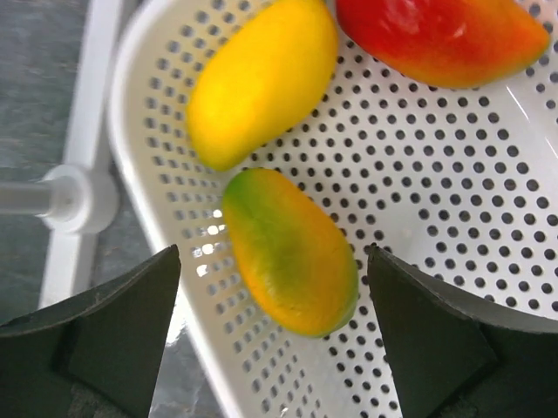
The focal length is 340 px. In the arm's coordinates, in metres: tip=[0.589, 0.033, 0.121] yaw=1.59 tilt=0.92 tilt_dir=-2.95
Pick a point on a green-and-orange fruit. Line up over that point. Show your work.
Green-and-orange fruit: pixel (292, 252)
Where the gripper would land: (288, 250)
Gap right in the image: about 0.002 m
Gap up in the image: about -0.001 m
Image right, in the arm's axes = (cos(yaw), sin(yaw)) = (cos(1.59), sin(1.59)) = (-0.019, 1.000)
Image up, in the arm's axes = (-sin(yaw), cos(yaw)) = (-1.000, -0.019)
Move = gap right * image right + gap up * image up = 0.002 * (-0.019, 1.000) + (-0.001) * (-1.000, -0.019) = (0.001, 0.002) m
Goal = tip + move = (0.589, 0.033) + (0.001, 0.002) = (0.590, 0.035) m
Length of the move = sqrt(0.001^2 + 0.002^2) = 0.002 m
Already lined up (within 0.02 m)? 0.002 < 0.02, so yes
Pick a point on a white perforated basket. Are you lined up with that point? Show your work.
White perforated basket: pixel (453, 200)
Where the gripper would land: (288, 250)
Gap right in the image: about 0.100 m
Gap up in the image: about 0.029 m
Image right, in the arm's axes = (cos(yaw), sin(yaw)) = (cos(1.59), sin(1.59)) = (-0.019, 1.000)
Image up, in the arm's axes = (-sin(yaw), cos(yaw)) = (-1.000, -0.019)
Move = gap right * image right + gap up * image up = 0.100 * (-0.019, 1.000) + 0.029 * (-1.000, -0.019) = (-0.031, 0.099) m
Goal = tip + move = (0.589, 0.033) + (-0.031, 0.099) = (0.558, 0.132) m
Length of the move = sqrt((-0.031)^2 + 0.099^2) = 0.104 m
Lined up (within 0.02 m)? 0.104 >= 0.02, so no
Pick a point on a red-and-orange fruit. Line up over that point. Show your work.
Red-and-orange fruit: pixel (440, 36)
Where the gripper would land: (288, 250)
Gap right in the image: about 0.081 m
Gap up in the image: about 0.111 m
Image right, in the arm's axes = (cos(yaw), sin(yaw)) = (cos(1.59), sin(1.59)) = (-0.019, 1.000)
Image up, in the arm's axes = (-sin(yaw), cos(yaw)) = (-1.000, -0.019)
Move = gap right * image right + gap up * image up = 0.081 * (-0.019, 1.000) + 0.111 * (-1.000, -0.019) = (-0.113, 0.079) m
Goal = tip + move = (0.589, 0.033) + (-0.113, 0.079) = (0.476, 0.112) m
Length of the move = sqrt((-0.113)^2 + 0.079^2) = 0.138 m
Already lined up (within 0.02 m)? 0.138 >= 0.02, so no
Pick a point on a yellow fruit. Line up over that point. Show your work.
Yellow fruit: pixel (262, 78)
Where the gripper would land: (288, 250)
Gap right in the image: about -0.014 m
Gap up in the image: about 0.098 m
Image right, in the arm's axes = (cos(yaw), sin(yaw)) = (cos(1.59), sin(1.59)) = (-0.019, 1.000)
Image up, in the arm's axes = (-sin(yaw), cos(yaw)) = (-1.000, -0.019)
Move = gap right * image right + gap up * image up = -0.014 * (-0.019, 1.000) + 0.098 * (-1.000, -0.019) = (-0.098, -0.016) m
Goal = tip + move = (0.589, 0.033) + (-0.098, -0.016) = (0.491, 0.017) m
Length of the move = sqrt((-0.098)^2 + (-0.016)^2) = 0.099 m
Already lined up (within 0.02 m)? 0.099 >= 0.02, so no
